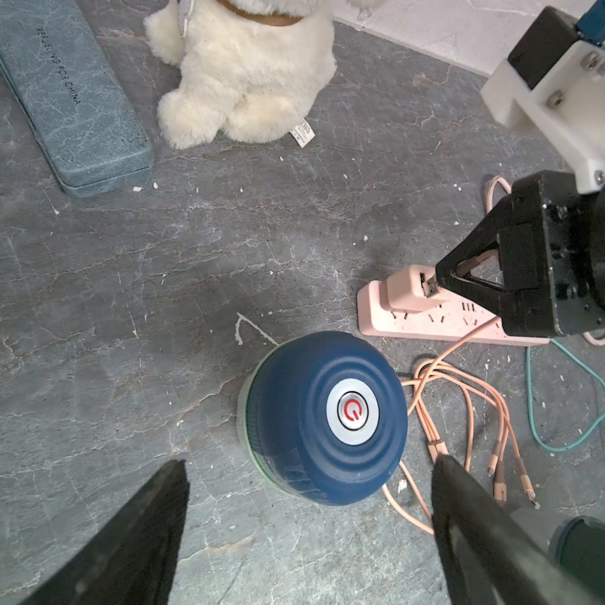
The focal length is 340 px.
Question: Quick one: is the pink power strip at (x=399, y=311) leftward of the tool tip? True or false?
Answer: false

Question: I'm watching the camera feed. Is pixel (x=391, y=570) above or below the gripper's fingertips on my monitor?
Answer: below

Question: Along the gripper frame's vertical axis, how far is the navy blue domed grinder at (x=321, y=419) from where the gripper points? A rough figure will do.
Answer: down 4 cm

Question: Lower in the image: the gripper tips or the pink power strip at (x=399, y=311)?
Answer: the gripper tips

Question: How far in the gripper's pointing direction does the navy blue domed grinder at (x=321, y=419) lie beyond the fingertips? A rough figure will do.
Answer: around 6 cm

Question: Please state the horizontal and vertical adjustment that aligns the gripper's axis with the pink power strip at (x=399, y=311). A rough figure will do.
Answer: right 8 cm and down 6 cm

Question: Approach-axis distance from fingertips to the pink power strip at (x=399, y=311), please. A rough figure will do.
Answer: around 20 cm

